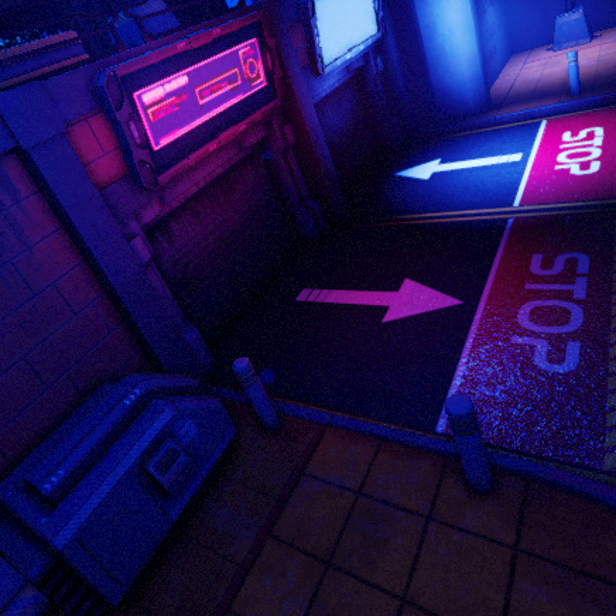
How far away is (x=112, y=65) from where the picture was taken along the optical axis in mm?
5254

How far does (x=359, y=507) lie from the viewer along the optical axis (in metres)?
4.75

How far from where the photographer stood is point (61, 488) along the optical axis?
435 cm

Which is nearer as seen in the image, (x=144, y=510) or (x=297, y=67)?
(x=144, y=510)

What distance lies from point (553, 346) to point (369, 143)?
8.96 meters

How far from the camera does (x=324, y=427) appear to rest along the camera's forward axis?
5.66 meters

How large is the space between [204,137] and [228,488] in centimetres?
480

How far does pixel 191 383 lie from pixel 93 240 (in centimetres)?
213

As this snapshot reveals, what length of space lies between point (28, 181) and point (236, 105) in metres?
3.53

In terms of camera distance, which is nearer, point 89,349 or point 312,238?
point 89,349

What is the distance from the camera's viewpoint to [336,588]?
4.26 m

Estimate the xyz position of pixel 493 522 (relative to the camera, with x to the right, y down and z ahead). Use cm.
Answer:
(155, 178, 429)

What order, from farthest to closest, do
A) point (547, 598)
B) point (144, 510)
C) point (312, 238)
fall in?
1. point (312, 238)
2. point (144, 510)
3. point (547, 598)

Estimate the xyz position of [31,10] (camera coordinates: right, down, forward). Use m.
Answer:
(-6.92, -7.44, 9.89)

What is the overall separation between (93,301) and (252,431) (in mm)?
2635

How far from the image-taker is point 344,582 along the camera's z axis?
168 inches

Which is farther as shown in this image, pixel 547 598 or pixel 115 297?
pixel 115 297

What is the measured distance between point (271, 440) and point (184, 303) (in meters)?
3.04

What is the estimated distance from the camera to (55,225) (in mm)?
5157

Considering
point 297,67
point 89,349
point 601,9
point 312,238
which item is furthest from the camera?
point 601,9

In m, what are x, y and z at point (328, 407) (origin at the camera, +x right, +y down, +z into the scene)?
(0.24, 1.25, 6.15)

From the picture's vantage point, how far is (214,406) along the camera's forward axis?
209 inches

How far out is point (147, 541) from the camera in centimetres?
467
